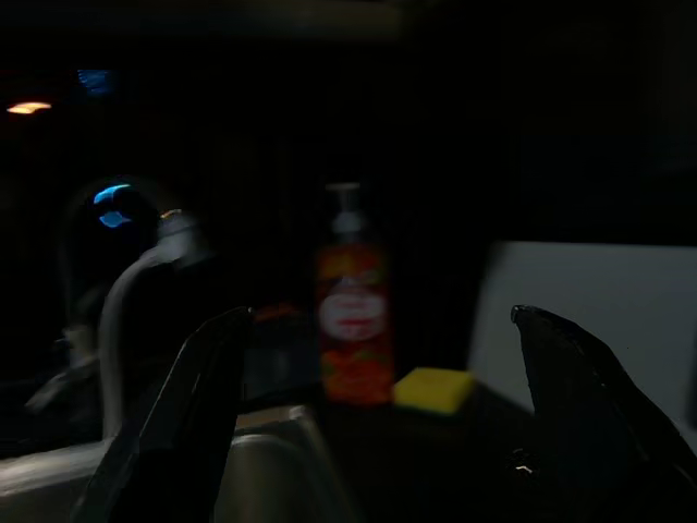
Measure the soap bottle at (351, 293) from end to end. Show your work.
True size: about 26.4 cm
Opposite edges: (343, 183), (360, 405)
Size in the image = sqrt((360 - 343)^2 + (405 - 183)^2) = 223 px
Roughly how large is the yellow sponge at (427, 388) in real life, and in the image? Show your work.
True size: about 8.3 cm
Opposite edges: (395, 385), (468, 394)
Size in the image = sqrt((468 - 395)^2 + (394 - 385)^2) = 74 px
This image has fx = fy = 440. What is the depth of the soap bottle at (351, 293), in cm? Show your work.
Distance from the camera = focal length * true size / size in the image = 440 * 26.4 / 223 = 52.1 cm
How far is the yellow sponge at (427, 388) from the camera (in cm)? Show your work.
Distance from the camera = focal length * true size / size in the image = 440 * 8.3 / 74 = 49.4 cm
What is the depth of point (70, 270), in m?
0.52
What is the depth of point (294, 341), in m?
0.58
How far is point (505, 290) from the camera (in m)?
0.53
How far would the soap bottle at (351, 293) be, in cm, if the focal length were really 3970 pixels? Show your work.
Distance from the camera = focal length * true size / size in the image = 3970 * 26.4 / 223 = 470.0 cm
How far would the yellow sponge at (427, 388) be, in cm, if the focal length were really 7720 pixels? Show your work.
Distance from the camera = focal length * true size / size in the image = 7720 * 8.3 / 74 = 865.9 cm
